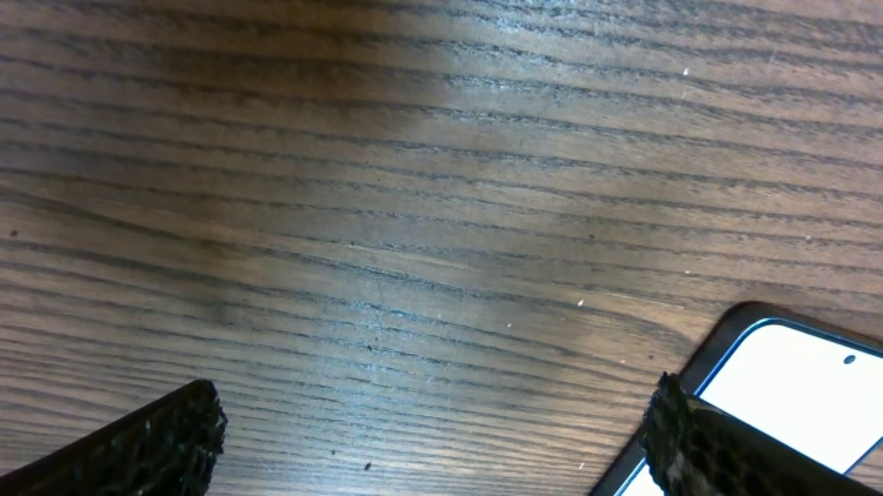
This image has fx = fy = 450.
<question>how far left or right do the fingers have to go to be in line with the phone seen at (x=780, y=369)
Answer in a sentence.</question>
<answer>For the fingers to line up with the phone seen at (x=780, y=369), the hand should shift 3.8 inches right.</answer>
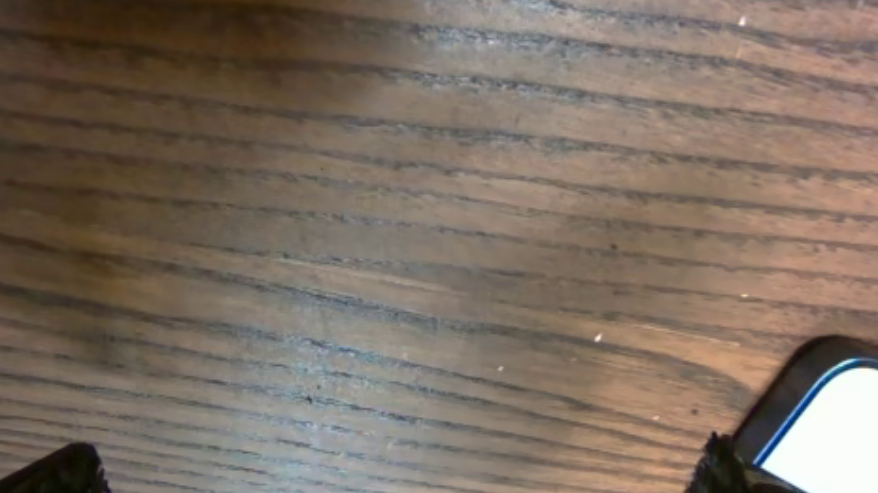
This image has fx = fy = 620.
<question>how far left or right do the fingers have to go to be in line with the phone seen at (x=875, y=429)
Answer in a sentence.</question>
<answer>For the fingers to line up with the phone seen at (x=875, y=429), the hand should shift 3.8 inches right.</answer>
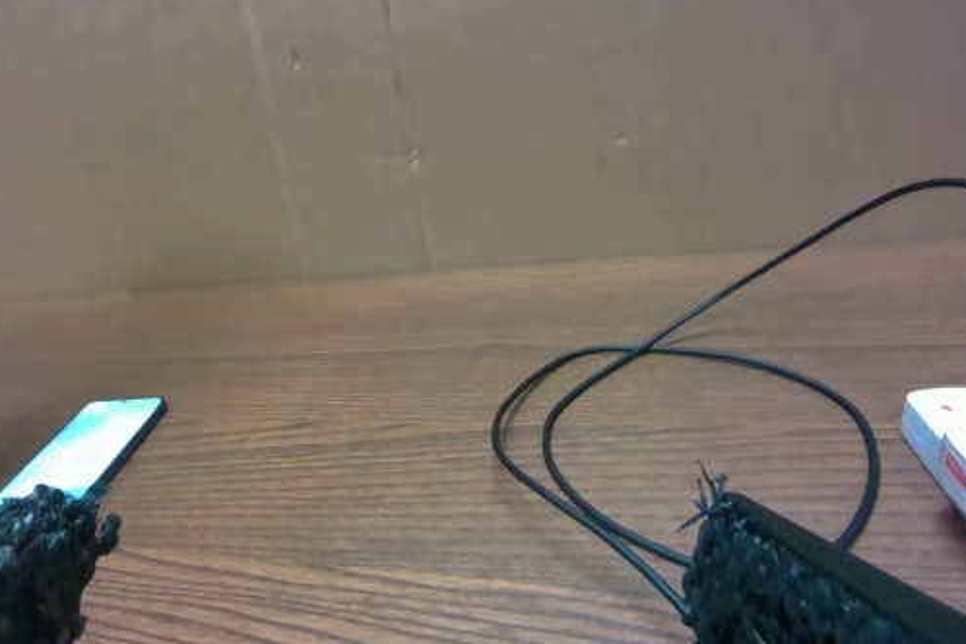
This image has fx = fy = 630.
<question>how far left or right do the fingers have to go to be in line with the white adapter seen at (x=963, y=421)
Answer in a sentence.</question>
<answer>For the fingers to line up with the white adapter seen at (x=963, y=421), the hand should shift 10.4 inches right.</answer>
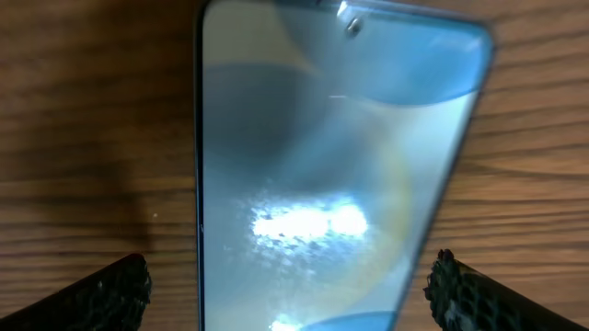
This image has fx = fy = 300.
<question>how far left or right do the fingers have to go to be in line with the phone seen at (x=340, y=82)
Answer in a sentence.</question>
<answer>For the fingers to line up with the phone seen at (x=340, y=82), the hand should shift 0.5 inches right.</answer>
